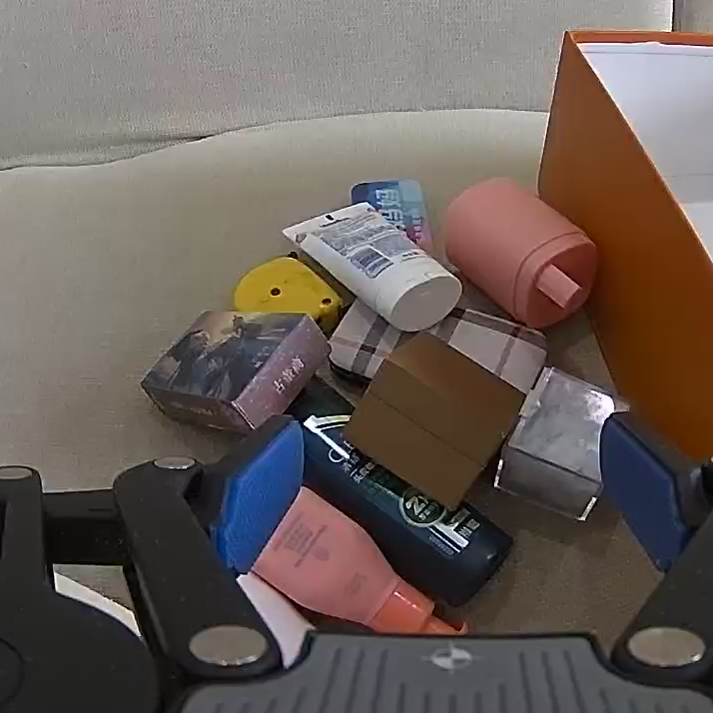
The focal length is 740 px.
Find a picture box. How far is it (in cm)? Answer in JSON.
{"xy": [238, 369], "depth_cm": 31.4}
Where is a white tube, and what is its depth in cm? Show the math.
Location: (375, 265)
Edge pixels: (350, 292), (400, 231)
Apparent span = √((400 − 350)² + (292 − 231)²) = 79 px
True span ≈ 4.3 cm
Distance = focal length × true span ÷ apparent span = 740 × 4.3 ÷ 79 = 40.3 cm
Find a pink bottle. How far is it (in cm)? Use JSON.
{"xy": [338, 559], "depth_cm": 28.5}
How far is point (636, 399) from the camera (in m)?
0.358
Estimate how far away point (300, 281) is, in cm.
41.0
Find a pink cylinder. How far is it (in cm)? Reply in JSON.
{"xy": [516, 248], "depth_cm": 38.1}
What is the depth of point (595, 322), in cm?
40.5
